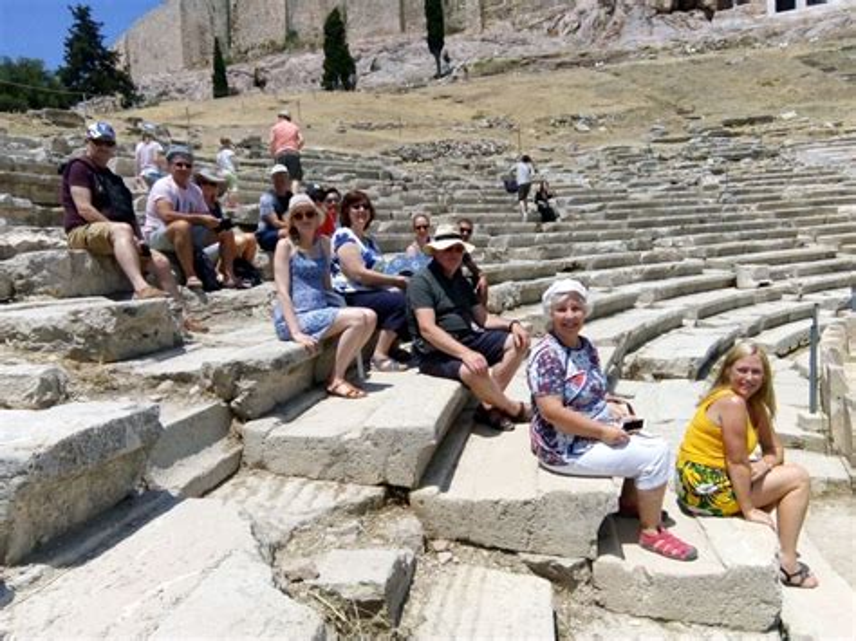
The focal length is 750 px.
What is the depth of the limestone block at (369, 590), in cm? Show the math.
Edge pixels: (310, 583), (411, 583)
True size ≈ 32.8 cm
Size in the image = 411 - 310 = 101 px
Distance from the camera = focal length · true size / size in the image = 750 · 32.8 / 101 = 243.6 cm
